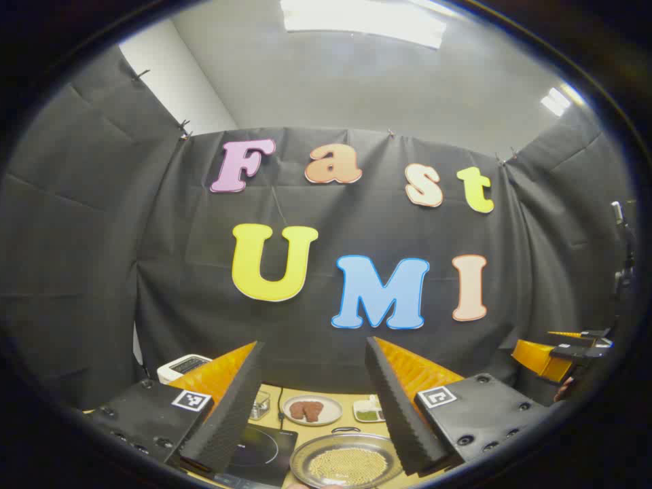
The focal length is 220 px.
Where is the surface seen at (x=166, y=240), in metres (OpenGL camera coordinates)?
(-0.733, 0.023, -0.809)

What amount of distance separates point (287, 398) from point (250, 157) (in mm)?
1252

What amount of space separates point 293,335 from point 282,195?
659 millimetres

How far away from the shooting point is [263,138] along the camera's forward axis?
0.974 metres

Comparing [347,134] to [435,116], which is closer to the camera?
[347,134]

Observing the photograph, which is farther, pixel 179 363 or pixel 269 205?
pixel 269 205

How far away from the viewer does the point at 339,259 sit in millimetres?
830

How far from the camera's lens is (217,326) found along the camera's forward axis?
0.769 meters

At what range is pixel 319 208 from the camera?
0.882 meters

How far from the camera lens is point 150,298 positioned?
2.484 ft

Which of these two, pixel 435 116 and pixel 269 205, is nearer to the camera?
pixel 269 205

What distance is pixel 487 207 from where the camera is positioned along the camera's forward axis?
871 mm

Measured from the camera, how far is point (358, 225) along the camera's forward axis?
862 millimetres

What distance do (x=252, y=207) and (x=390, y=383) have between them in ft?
2.970

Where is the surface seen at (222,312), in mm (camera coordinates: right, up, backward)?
(-421, -316, -778)

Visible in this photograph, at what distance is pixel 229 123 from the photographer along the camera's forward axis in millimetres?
2019

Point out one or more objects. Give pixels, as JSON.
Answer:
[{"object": "pot", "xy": [348, 463]}, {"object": "small loop handle", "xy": [343, 429]}, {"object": "black induction cooktop", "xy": [259, 451]}, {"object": "small glass jar", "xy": [261, 405]}]

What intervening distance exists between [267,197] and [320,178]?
0.807 ft
